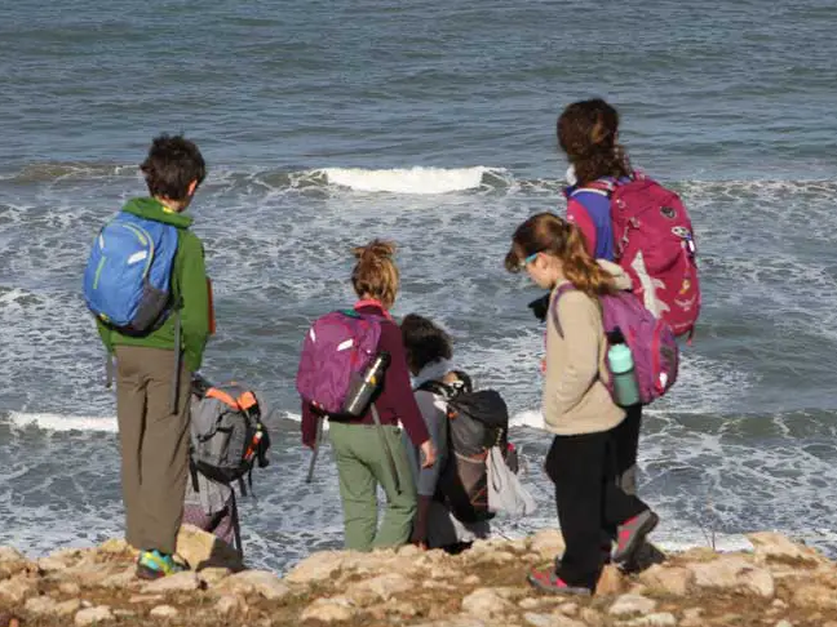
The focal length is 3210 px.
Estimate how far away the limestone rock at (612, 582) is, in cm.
1239.8
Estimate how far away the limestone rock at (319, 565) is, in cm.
1386.7
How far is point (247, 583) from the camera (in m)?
12.98
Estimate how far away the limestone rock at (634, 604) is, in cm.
1181.2
